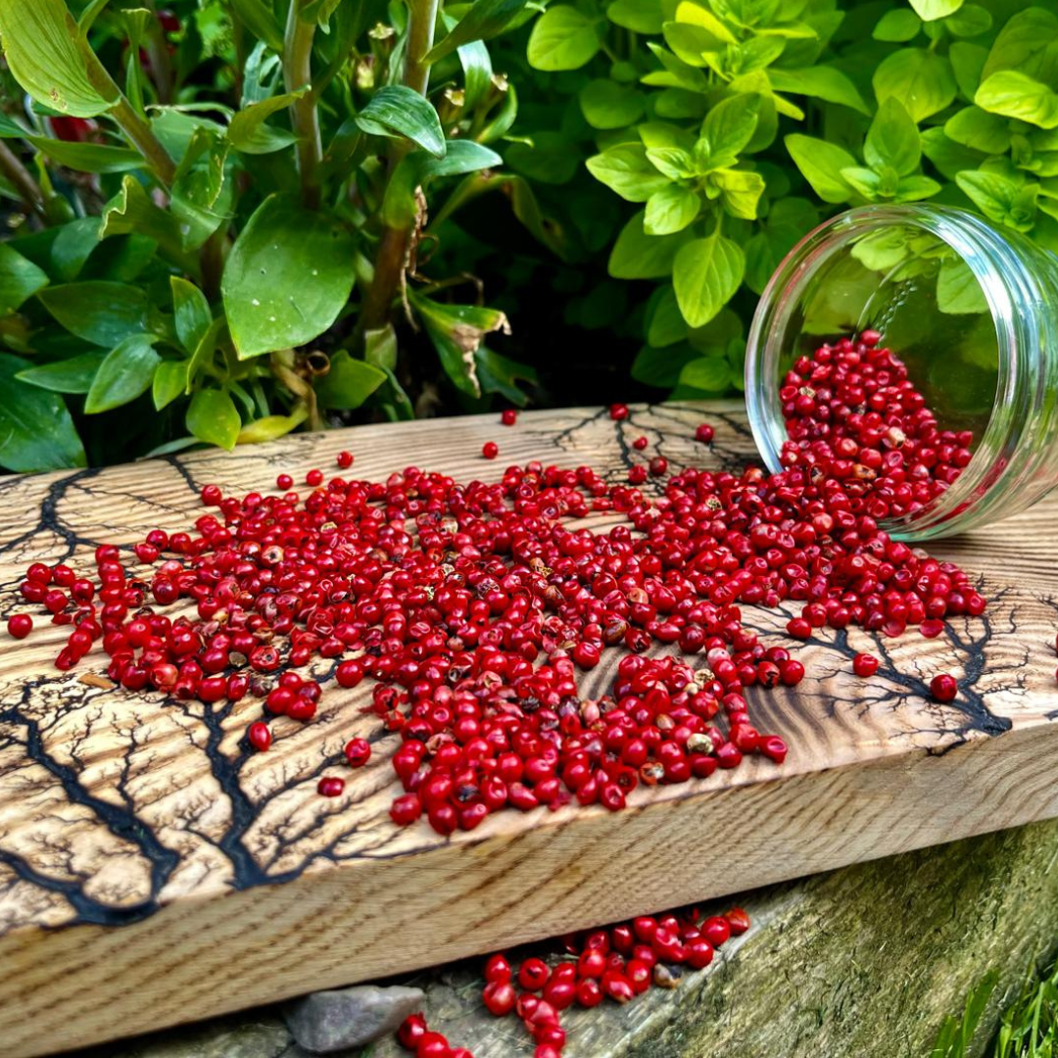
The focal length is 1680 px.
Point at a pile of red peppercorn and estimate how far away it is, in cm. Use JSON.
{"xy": [542, 599], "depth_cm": 34.1}
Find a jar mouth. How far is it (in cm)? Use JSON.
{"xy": [990, 319], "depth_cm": 38.4}
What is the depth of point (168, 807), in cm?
29.0
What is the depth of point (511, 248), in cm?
52.1
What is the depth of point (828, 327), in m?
0.407
